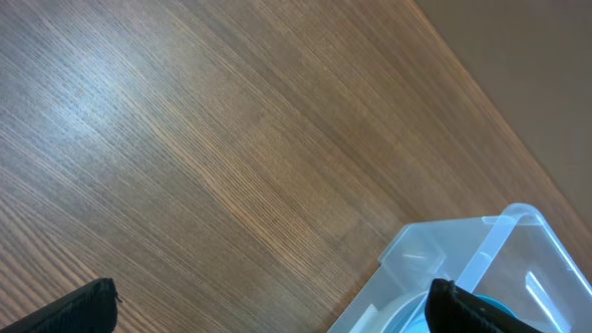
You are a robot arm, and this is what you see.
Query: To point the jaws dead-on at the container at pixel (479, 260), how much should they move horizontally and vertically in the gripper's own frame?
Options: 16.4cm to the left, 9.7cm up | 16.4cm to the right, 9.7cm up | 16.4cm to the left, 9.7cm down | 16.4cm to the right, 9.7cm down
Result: 16.4cm to the right, 9.7cm down
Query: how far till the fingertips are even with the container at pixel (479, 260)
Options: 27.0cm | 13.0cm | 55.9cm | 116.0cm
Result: 13.0cm
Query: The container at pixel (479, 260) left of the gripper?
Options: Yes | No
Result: No
